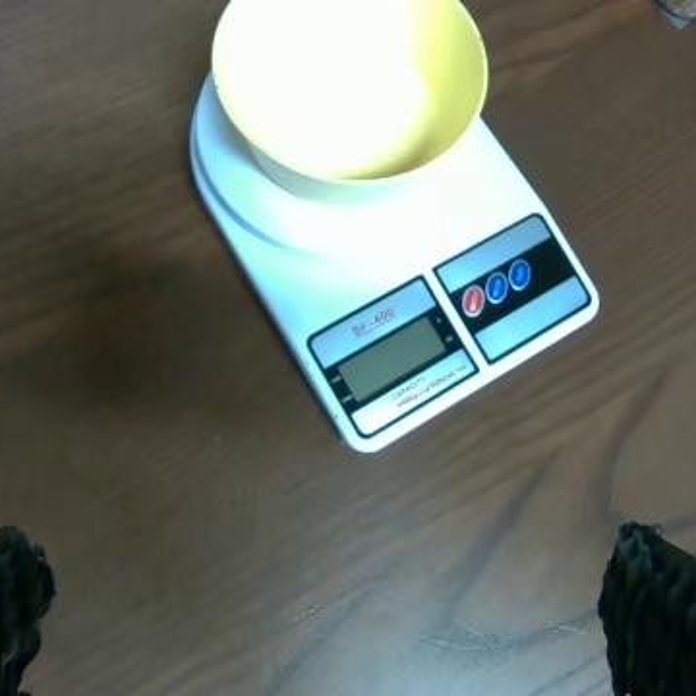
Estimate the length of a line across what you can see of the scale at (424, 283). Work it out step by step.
Actual size ≈ 15.0 cm
Opposite edges: (256, 287), (498, 142)
Size in the image = √((498 − 256)² + (287 − 142)²) = 282 px
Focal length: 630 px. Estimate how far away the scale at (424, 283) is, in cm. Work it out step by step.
Distance = focal length × actual size / size in the image = 630 × 15.0 / 282 = 33.5 cm
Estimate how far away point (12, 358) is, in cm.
30.4
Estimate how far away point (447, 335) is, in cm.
30.7
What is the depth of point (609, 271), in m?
0.343
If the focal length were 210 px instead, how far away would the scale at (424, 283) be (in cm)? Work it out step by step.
Distance = focal length × actual size / size in the image = 210 × 15.0 / 282 = 11.2 cm
